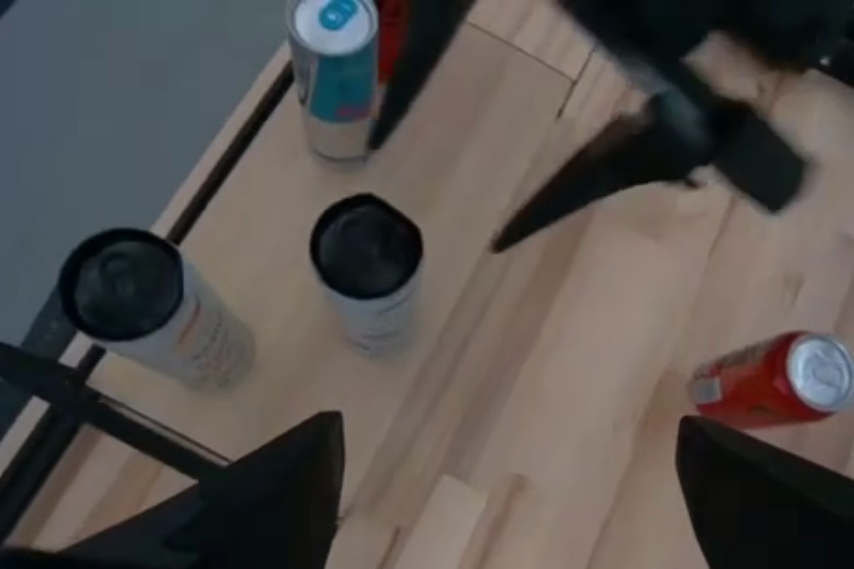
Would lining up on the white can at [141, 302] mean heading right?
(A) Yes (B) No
B
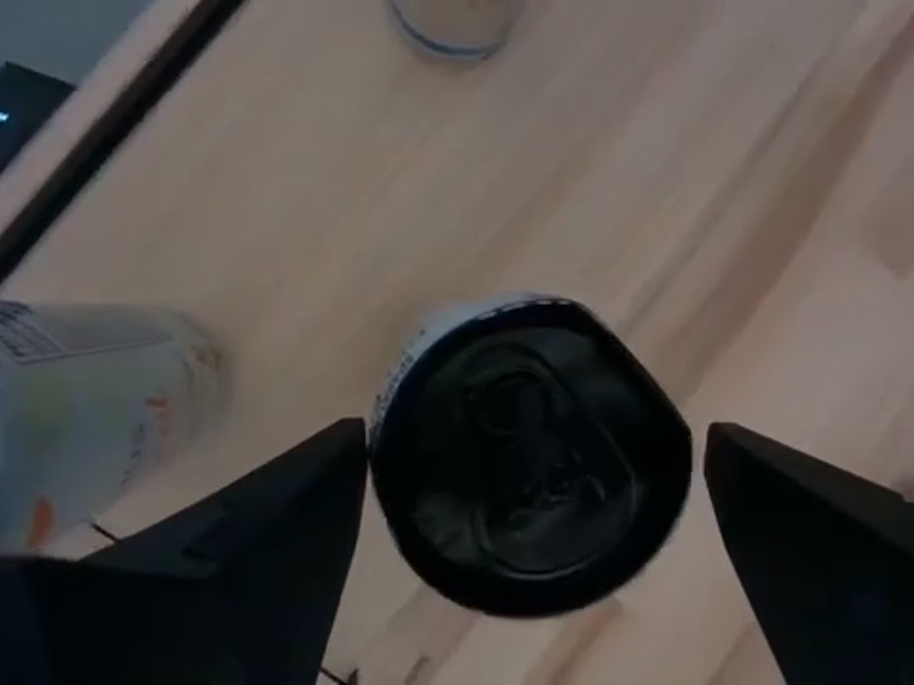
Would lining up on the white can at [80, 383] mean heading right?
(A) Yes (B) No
B
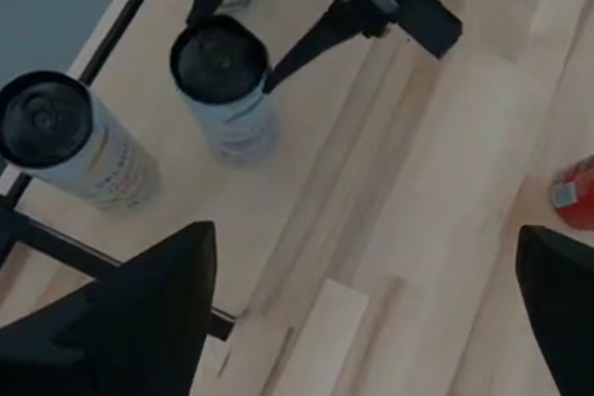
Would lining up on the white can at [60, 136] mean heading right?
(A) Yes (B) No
B
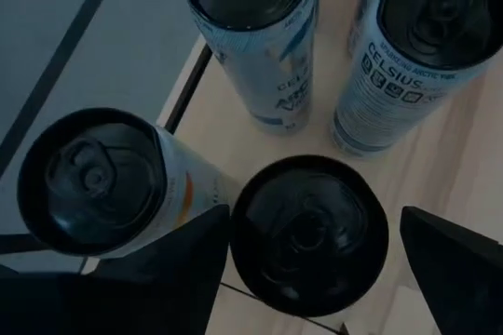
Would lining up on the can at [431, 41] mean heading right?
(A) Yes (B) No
A
